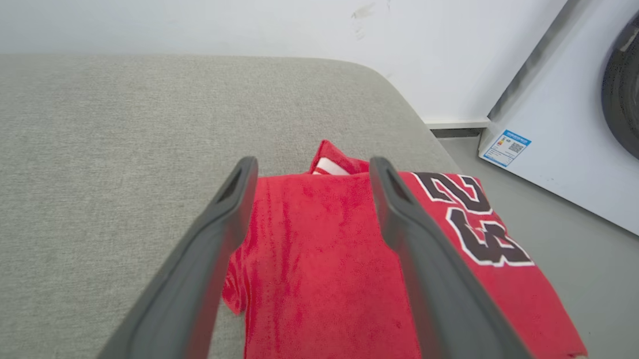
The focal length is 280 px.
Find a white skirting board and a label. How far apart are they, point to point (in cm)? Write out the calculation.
White skirting board: pixel (454, 123), depth ≈ 83.0 cm
Label: pixel (507, 148), depth ≈ 76.9 cm
Difference in the image plane ≈ 13.9 cm
Depth difference = 83.0 - 76.9 = 6.1 cm
Distance = √(difference in the image plane² + depth difference²) = √(13.9² + 6.1²) = 15.2 cm
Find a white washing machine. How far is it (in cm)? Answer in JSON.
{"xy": [564, 134], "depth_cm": 66.6}
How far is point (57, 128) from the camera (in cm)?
24.2
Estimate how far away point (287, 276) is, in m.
0.156
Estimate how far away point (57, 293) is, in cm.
15.6
